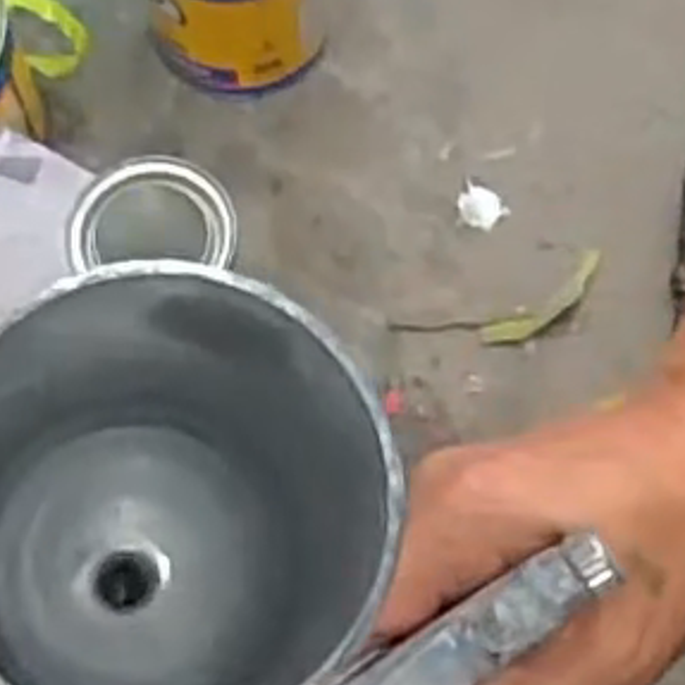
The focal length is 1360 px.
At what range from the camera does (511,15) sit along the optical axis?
2.566 ft

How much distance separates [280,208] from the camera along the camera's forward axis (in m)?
0.736

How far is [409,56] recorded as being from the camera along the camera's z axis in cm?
77.0

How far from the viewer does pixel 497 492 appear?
34.6cm

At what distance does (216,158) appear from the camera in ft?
2.470

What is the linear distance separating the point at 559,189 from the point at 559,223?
0.020 metres

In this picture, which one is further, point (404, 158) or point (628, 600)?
point (404, 158)

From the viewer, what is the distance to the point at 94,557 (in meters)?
0.331

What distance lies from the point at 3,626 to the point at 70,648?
0.051ft

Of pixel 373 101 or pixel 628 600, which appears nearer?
pixel 628 600

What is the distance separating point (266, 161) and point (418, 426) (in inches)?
6.73

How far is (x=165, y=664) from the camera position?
0.305 metres

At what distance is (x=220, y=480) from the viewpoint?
310mm

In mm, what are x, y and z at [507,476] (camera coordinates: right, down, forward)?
(42, 34, 349)

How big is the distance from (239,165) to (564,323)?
196 millimetres

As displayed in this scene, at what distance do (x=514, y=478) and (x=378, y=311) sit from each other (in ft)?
1.233

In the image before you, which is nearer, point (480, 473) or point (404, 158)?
point (480, 473)

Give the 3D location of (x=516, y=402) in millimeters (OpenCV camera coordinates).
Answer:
(90, 31, 713)

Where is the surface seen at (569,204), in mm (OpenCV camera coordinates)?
(123, -76, 740)

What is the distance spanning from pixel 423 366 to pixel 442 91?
0.163 meters

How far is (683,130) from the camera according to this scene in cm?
75.9
